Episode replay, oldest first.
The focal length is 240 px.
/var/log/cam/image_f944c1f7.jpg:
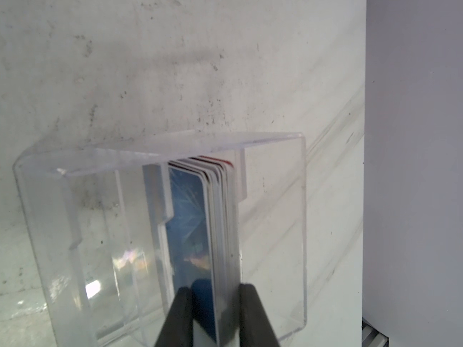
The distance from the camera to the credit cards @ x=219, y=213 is 7.6 cm.
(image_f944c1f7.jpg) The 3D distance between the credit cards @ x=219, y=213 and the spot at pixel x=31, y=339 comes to 12.2 cm.
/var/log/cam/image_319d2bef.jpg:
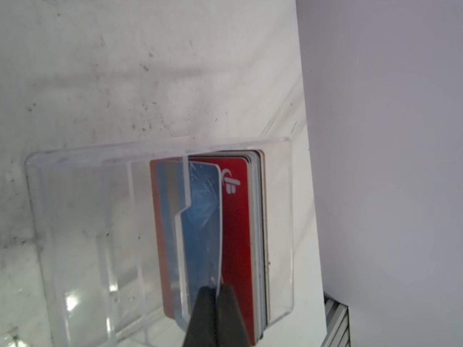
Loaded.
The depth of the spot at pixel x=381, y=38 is 28.2 cm.
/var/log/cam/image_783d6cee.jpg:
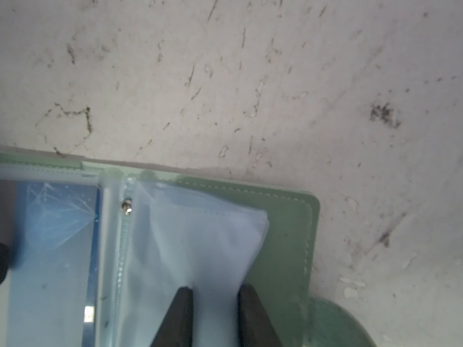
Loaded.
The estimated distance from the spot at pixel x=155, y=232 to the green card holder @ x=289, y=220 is 5.7 cm.
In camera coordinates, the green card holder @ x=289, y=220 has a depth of 10.5 cm.
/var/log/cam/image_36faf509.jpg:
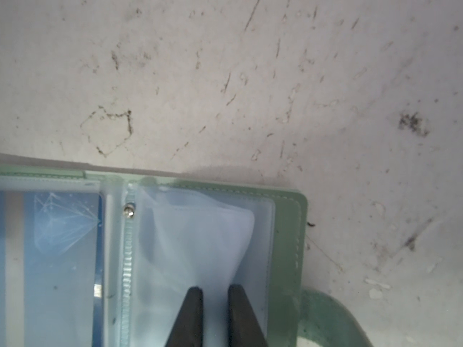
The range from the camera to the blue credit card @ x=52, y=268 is 11.1 cm.
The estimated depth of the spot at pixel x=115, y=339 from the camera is 11.4 cm.
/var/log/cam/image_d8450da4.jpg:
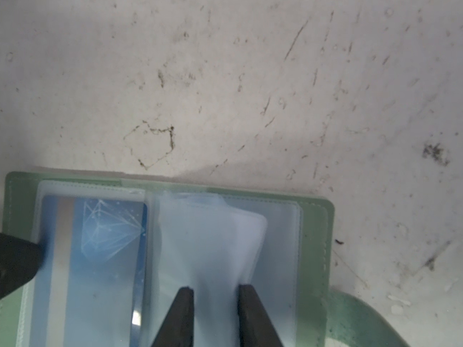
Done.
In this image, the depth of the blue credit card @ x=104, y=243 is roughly 11.5 cm.
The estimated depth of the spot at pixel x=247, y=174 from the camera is 11.8 cm.
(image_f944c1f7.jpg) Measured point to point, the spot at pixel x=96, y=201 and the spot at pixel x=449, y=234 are 39.3 cm apart.
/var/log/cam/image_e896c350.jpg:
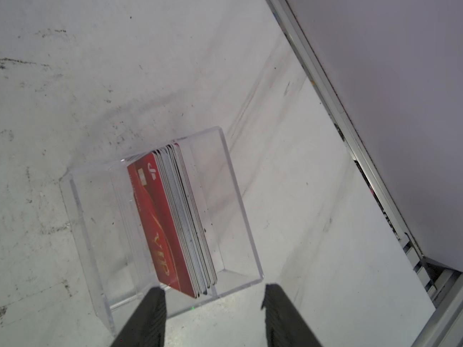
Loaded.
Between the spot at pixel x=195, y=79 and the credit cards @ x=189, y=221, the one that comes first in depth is the credit cards @ x=189, y=221.
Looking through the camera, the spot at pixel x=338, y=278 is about 27.1 cm away.
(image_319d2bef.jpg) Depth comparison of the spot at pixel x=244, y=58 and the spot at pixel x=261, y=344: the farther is the spot at pixel x=261, y=344.
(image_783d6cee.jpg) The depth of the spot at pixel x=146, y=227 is 9.9 cm.
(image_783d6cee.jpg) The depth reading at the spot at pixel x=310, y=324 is 11.1 cm.
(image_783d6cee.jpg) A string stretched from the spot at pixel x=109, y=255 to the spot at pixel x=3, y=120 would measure 7.3 cm.
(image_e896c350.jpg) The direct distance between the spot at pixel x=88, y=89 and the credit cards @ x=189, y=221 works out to 13.8 cm.
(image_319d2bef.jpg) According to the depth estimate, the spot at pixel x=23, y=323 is 10.6 cm from the camera.
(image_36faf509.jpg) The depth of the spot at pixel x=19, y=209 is 10.8 cm.
